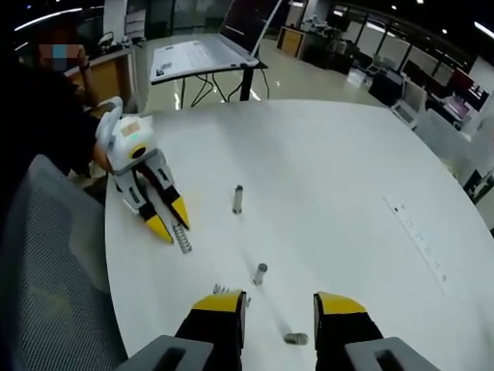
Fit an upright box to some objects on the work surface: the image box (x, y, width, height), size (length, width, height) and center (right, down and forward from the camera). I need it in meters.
small metal cylinder: [284, 332, 25, 14], [0.017, 0.012, 0.057], [0.050, 0.184, 0.191] m

